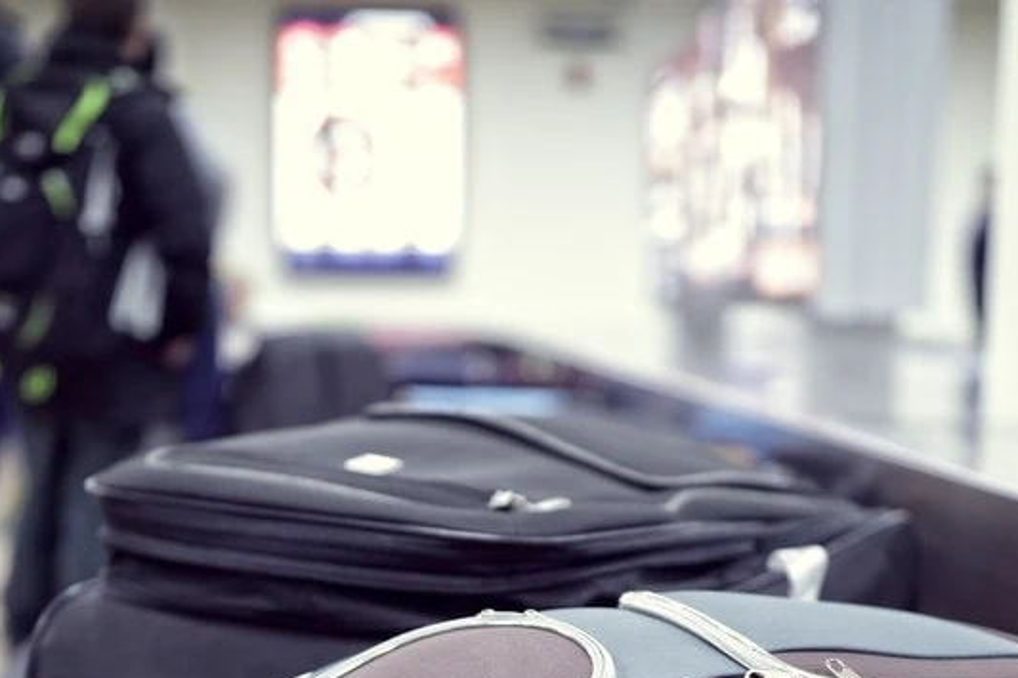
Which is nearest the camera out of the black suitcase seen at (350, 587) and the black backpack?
The black suitcase.
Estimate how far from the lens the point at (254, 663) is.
198 cm.
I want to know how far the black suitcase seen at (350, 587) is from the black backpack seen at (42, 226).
252 cm.
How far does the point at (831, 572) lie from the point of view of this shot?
217 cm.
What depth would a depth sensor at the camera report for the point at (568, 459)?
217 cm.
